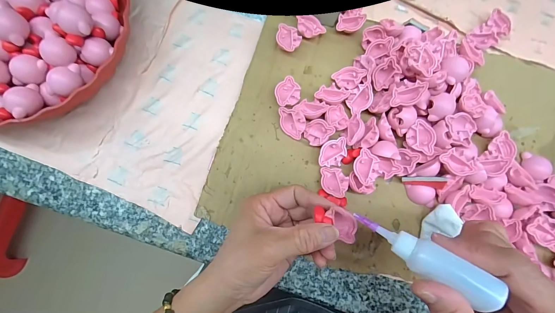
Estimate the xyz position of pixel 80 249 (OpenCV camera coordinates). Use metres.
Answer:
(-0.851, 0.401, 1.169)

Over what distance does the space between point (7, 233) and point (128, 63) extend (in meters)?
0.959

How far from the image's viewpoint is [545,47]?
1.116ft

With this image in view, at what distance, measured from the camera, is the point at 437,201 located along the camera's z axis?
0.295 m

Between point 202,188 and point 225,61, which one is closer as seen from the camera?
point 202,188

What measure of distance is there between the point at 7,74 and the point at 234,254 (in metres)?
0.291

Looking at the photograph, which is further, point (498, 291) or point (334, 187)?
point (334, 187)

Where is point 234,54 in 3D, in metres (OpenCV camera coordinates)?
(-0.052, -0.123, 0.329)

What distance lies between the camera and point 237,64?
0.326 m

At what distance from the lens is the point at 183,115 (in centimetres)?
31.1

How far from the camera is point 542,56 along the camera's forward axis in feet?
1.100

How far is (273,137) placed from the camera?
0.997 feet

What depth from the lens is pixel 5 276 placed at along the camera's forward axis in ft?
3.254

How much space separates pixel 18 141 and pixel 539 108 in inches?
23.54

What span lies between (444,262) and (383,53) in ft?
0.782

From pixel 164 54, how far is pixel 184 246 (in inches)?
8.82

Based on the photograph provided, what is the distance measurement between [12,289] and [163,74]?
1.240 meters

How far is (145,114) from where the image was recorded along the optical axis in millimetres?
311

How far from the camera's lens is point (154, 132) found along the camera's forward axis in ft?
1.008

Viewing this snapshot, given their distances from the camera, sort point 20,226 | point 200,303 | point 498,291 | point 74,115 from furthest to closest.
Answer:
point 20,226, point 74,115, point 200,303, point 498,291

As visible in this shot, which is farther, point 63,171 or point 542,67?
point 542,67

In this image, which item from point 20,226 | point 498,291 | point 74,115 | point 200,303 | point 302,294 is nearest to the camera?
point 498,291

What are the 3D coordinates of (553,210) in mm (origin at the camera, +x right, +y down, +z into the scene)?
(287, 56, 282)
